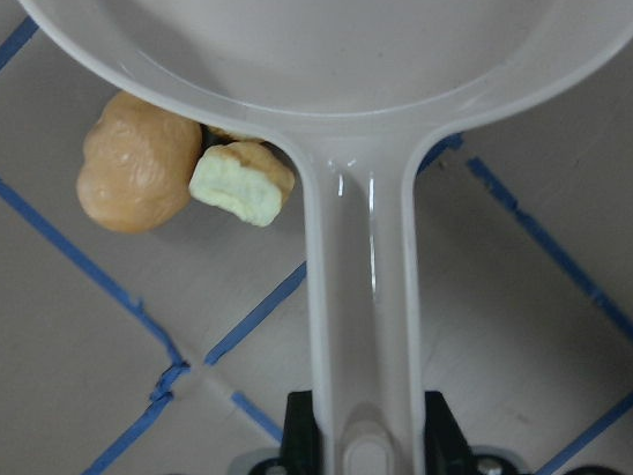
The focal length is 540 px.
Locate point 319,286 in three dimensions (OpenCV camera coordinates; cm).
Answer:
(0.1, 1.3, 14.3)

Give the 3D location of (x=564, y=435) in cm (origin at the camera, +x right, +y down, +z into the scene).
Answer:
(19.1, 15.2, 41.1)

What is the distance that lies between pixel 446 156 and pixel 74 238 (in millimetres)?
261

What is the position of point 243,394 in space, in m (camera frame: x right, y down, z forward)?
(-0.054, 0.116, 0.402)

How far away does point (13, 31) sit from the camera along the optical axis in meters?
0.341

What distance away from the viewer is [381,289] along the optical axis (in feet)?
0.471

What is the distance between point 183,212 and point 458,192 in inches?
7.43

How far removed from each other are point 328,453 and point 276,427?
28.9 cm

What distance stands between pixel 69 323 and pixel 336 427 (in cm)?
30.9

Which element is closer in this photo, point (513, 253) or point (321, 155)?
point (321, 155)

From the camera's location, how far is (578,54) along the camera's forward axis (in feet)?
0.531

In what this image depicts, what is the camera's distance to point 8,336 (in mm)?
390

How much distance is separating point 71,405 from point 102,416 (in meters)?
0.024

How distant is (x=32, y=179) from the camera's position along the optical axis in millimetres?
365

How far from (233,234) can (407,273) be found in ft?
0.813

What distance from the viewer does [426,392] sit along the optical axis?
14.3 cm

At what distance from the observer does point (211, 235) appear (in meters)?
0.375

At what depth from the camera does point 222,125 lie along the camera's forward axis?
160mm

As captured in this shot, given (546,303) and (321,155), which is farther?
(546,303)

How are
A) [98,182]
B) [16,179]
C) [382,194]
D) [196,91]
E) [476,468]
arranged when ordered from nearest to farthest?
[476,468]
[382,194]
[196,91]
[98,182]
[16,179]

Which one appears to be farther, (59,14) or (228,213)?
(228,213)

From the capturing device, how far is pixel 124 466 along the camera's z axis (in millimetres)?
415

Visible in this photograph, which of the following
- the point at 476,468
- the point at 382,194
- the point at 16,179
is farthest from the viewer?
the point at 16,179
